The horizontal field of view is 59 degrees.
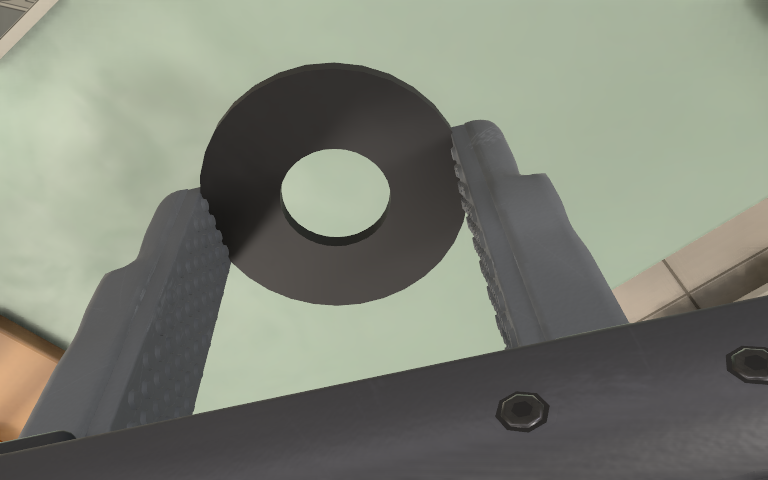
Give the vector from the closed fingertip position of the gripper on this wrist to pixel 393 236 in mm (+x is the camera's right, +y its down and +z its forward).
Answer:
(13, 10, 2)

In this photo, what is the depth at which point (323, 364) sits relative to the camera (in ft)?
1.055

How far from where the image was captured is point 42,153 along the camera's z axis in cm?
25.8

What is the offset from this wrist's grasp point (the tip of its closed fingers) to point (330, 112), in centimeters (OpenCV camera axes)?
(0.0, -1.6, -1.5)

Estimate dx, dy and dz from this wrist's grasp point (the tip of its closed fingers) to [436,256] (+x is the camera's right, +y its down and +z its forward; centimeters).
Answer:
(2.4, 1.5, 0.6)

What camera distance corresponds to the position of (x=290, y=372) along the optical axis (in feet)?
1.062

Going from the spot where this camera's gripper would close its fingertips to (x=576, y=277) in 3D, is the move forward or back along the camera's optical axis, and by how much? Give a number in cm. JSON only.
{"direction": "back", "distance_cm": 6.1}

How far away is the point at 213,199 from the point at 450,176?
0.174ft

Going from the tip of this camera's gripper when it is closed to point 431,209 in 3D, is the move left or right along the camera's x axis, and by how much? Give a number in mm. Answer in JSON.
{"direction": "right", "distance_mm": 22}

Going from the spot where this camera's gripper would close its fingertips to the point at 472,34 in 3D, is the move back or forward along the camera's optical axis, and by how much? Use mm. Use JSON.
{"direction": "forward", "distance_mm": 84}

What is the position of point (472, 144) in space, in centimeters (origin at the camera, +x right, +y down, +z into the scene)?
(1.8, -1.9, 13.6)

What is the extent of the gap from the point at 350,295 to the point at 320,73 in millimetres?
56

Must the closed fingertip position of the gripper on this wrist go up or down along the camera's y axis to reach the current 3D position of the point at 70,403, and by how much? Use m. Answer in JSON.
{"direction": "down", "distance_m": 0.034}

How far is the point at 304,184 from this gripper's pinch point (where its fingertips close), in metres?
0.116

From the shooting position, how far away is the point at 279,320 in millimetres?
306

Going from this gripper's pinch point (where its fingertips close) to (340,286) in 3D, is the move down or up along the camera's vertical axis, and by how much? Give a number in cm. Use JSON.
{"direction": "down", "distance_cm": 2.2}

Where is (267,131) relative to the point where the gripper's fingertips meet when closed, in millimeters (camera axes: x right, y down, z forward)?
(-13, -12, -13)

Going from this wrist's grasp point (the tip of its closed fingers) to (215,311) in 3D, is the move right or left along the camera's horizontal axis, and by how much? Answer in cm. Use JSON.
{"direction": "left", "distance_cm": 2.4}

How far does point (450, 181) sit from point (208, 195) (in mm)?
54

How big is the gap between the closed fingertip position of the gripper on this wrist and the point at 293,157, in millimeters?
15
